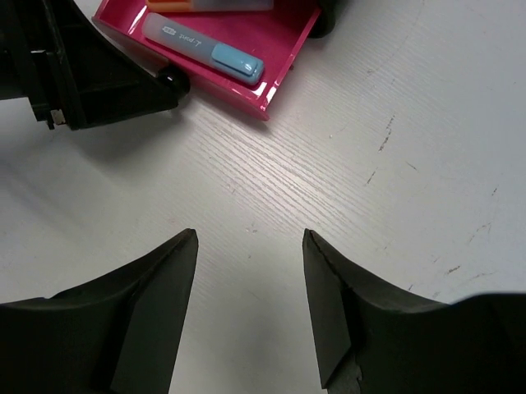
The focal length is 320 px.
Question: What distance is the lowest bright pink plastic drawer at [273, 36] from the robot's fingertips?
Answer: ~0.223 meters

